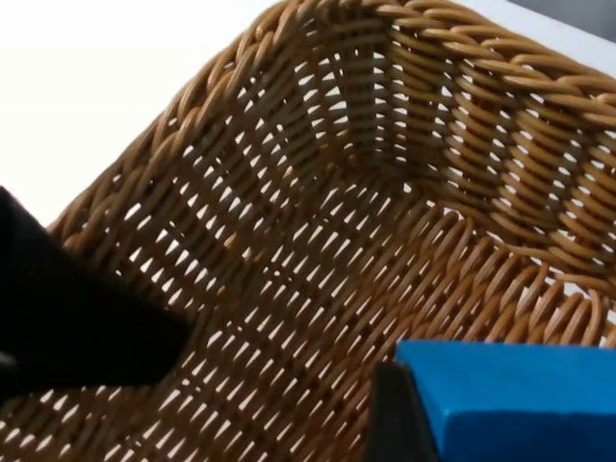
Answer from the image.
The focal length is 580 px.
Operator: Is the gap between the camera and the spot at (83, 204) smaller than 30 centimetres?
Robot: yes
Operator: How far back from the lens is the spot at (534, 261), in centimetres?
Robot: About 22.5 centimetres.
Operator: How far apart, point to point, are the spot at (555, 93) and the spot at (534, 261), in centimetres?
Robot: Roughly 7.2 centimetres.
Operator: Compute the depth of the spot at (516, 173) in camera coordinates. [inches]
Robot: It's about 8.0 inches away.
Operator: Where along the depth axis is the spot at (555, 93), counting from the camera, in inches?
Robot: The camera is 6.9 inches from the spot at (555, 93).
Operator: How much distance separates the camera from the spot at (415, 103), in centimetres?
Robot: Estimated at 21.3 centimetres.
